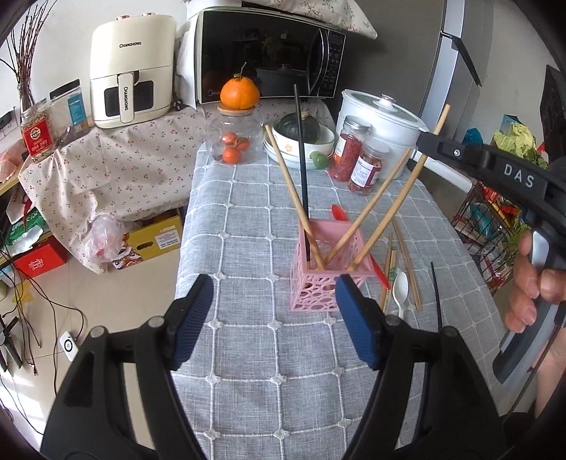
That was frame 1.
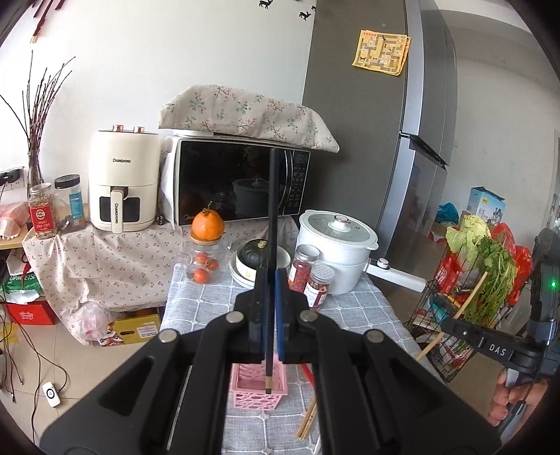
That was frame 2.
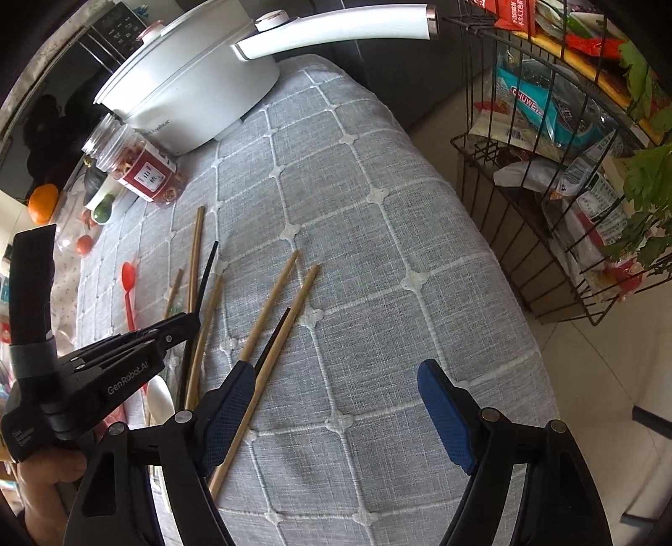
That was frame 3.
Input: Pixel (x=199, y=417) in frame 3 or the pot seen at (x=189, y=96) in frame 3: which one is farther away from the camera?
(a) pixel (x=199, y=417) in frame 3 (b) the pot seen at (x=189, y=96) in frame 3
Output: (b) the pot seen at (x=189, y=96) in frame 3
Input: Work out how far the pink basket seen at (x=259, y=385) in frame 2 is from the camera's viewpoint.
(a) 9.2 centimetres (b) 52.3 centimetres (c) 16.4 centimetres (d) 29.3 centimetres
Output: (d) 29.3 centimetres
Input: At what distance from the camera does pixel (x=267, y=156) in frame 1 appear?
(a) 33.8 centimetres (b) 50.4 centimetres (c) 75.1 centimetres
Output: (b) 50.4 centimetres
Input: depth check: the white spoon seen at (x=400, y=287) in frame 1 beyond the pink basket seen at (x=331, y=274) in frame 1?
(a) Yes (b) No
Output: (a) Yes
